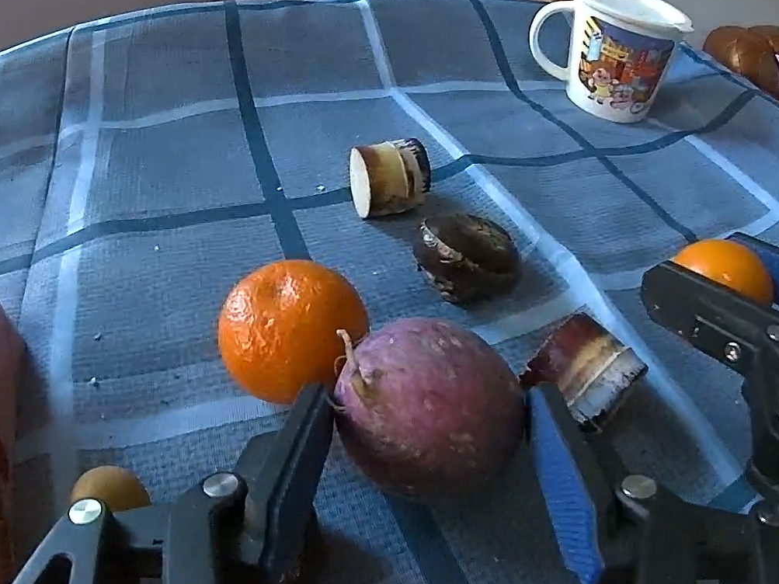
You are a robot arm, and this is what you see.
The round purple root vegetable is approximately 5 cm in width.
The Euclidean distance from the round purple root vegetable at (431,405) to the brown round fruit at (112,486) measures 9 cm.
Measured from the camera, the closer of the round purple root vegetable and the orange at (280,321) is the round purple root vegetable.
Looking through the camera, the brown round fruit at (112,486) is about 10 cm away.
